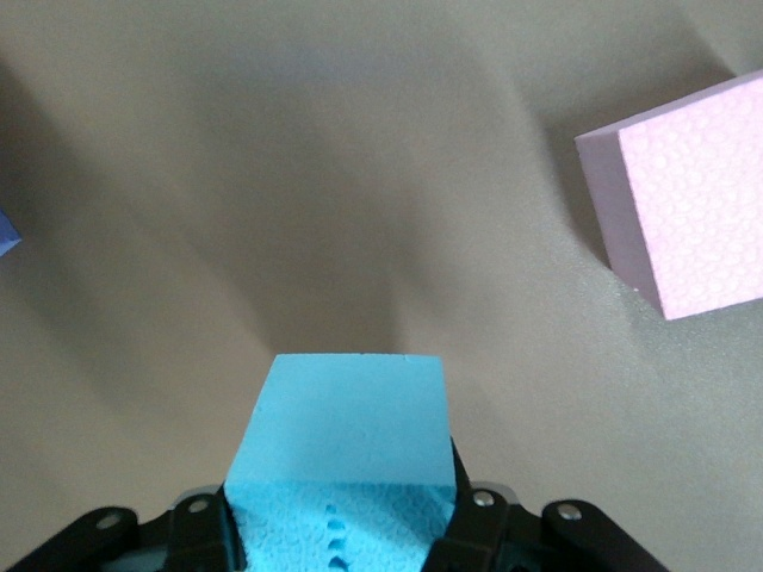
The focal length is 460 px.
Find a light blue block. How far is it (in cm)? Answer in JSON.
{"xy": [340, 483], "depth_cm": 11.0}
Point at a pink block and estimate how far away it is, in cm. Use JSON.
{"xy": [674, 172], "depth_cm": 12.8}
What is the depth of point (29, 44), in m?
0.224
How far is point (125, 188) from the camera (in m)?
0.235
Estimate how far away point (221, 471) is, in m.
0.276
